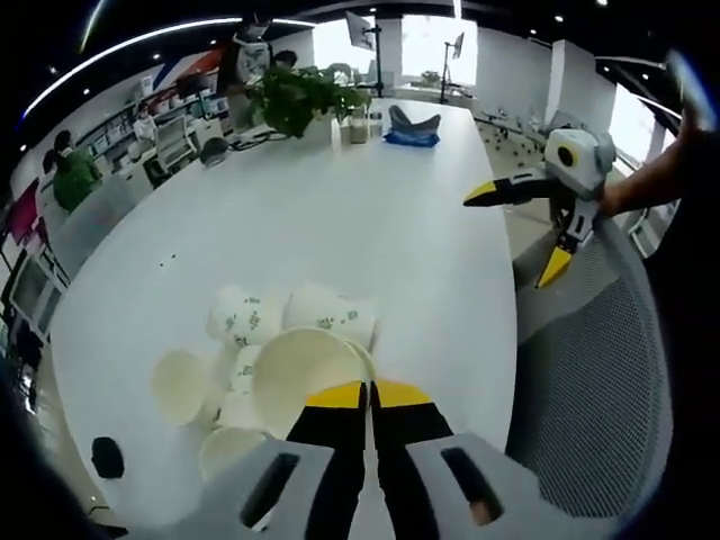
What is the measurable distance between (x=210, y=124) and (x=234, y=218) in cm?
286.9

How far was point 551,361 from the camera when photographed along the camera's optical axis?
0.216 meters

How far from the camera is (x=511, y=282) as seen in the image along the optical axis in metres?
0.308

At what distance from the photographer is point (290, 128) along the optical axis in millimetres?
624

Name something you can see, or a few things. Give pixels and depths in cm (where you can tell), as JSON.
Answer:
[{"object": "mesh chair", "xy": [595, 372]}, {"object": "potted plant", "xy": [295, 100], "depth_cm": 52.6}, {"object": "white table", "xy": [338, 215], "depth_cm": 42.6}]

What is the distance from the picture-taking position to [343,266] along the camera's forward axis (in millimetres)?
341

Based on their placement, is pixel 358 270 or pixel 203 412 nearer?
pixel 203 412

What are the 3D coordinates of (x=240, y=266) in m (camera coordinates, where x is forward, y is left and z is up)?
(0.346, 0.201, 0.005)

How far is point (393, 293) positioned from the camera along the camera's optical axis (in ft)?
1.006

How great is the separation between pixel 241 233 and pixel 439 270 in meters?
0.354

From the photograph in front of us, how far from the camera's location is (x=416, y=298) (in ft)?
0.982

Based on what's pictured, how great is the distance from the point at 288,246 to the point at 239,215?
17.9 centimetres

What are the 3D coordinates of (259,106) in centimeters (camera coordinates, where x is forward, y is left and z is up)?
(55.6, 32.7, 50.2)

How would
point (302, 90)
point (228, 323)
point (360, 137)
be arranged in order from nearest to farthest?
point (228, 323) < point (302, 90) < point (360, 137)

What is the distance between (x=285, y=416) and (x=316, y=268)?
0.785ft

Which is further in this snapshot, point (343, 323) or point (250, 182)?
point (250, 182)

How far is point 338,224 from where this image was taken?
1.332ft

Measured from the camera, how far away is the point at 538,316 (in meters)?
0.276
